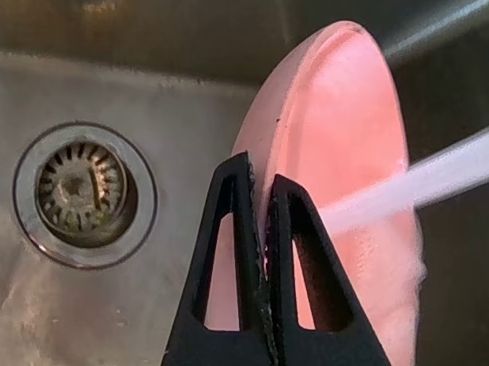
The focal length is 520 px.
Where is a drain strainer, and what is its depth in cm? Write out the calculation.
Position in the image: (83, 179)
Endpoints: (85, 123), (85, 267)
Size in pixels = 267 - 123 = 144 px
Physical size ≈ 11.4 cm
Depth = focal length × physical size / size in pixels = 520 × 11.4 / 144 = 41.2 cm
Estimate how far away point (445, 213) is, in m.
0.418
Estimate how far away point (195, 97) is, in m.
0.472
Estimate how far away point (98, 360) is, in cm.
38.9
